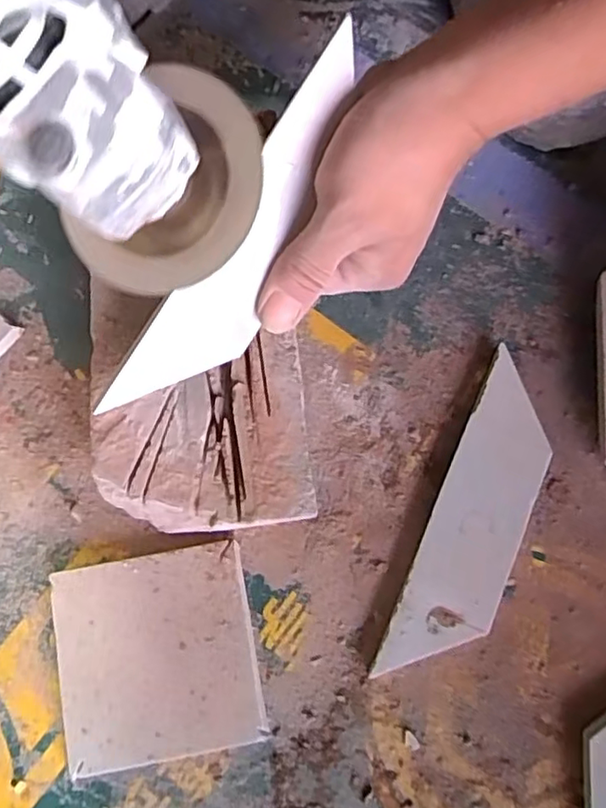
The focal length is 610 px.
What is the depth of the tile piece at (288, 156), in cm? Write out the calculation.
Opposite edges: (351, 17), (95, 414)
True size ≈ 21.5 cm
Size in the image = √((351 − 95)² + (414 − 17)²) = 472 px
Distance from the camera = focal length × true size ÷ size in the image = 610 × 21.5 ÷ 472 = 27.8 cm
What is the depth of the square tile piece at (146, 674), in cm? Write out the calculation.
Opposite edges: (134, 557), (167, 762)
True size ≈ 10.7 cm
Size in the image = √((167 − 134)² + (762 − 557)²) = 208 px
Distance from the camera = focal length × true size ÷ size in the image = 610 × 10.7 ÷ 208 = 31.4 cm
